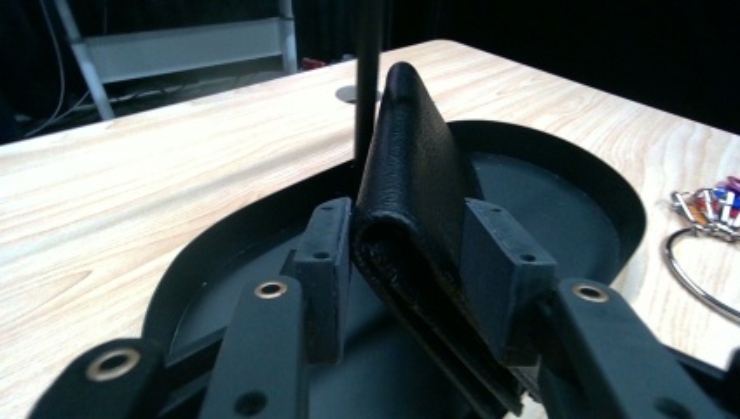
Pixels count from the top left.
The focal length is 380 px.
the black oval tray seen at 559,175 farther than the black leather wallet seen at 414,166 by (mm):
155
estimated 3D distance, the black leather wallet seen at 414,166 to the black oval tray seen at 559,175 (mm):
203
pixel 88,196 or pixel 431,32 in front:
pixel 88,196
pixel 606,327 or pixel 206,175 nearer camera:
pixel 606,327
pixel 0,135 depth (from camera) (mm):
1115
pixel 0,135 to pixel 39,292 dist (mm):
1336
